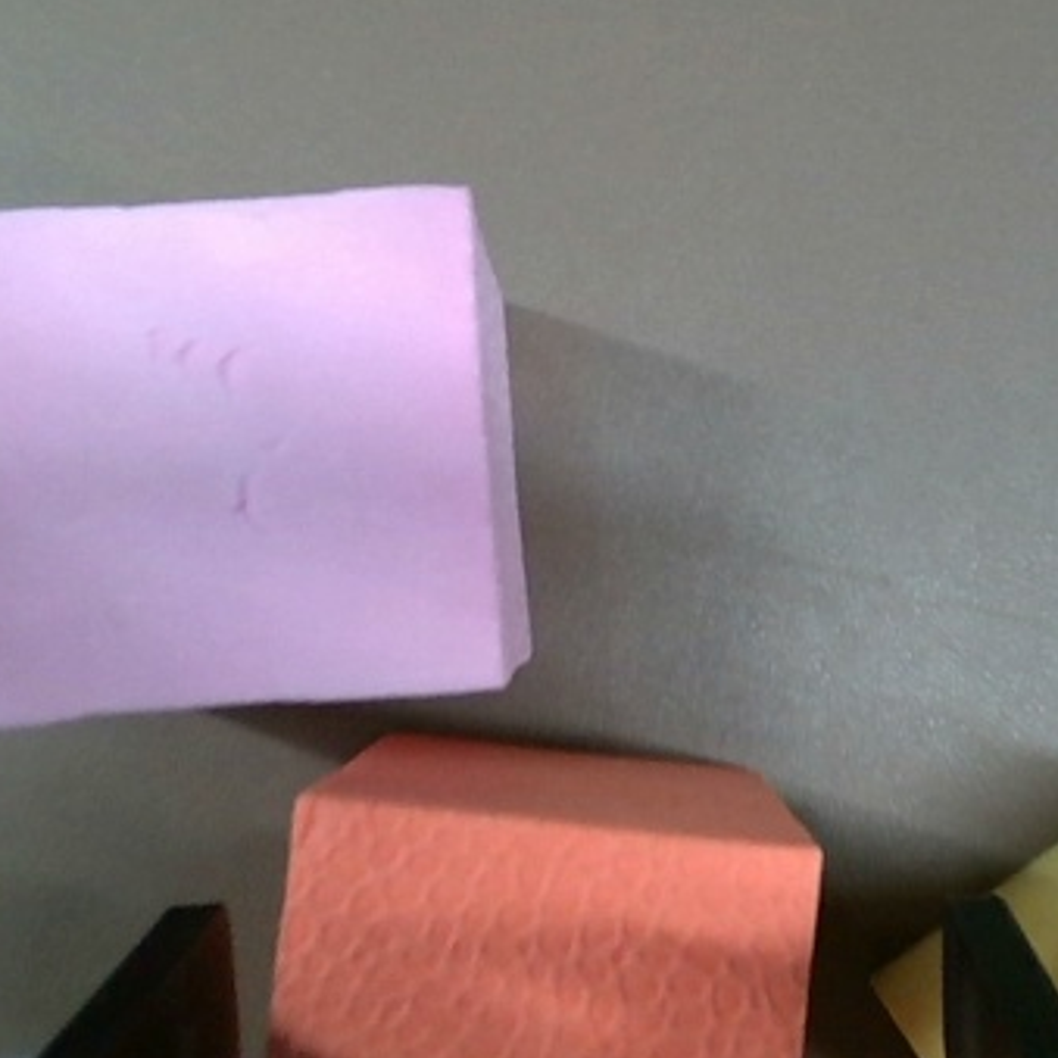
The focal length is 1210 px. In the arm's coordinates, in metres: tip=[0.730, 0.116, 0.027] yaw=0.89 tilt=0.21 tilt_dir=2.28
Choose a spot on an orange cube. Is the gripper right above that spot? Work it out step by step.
Orange cube: at (547, 975)
Spot straight below the gripper: (592, 918)
Offset right in the picture ~ -0.004 m
Offset up in the picture ~ 0.003 m
Picture right, in the arm's axes = (cos(yaw), sin(yaw)) = (cos(0.89), sin(0.89)) = (0.629, 0.777)
Picture up, in the arm's axes = (-sin(yaw), cos(yaw)) = (-0.777, 0.629)
Move = offset right * picture right + offset up * picture up = -0.004 * (0.629, 0.777) + 0.003 * (-0.777, 0.629) = (-0.005, -0.001) m
Goal = tip + move = (0.730, 0.116) + (-0.005, -0.001) = (0.725, 0.115) m
Distance to move = sqrt((-0.005)**2 + (-0.001)**2) = 0.005 m
Lined up (within 0.02 m)? 0.005 < 0.02, so yes
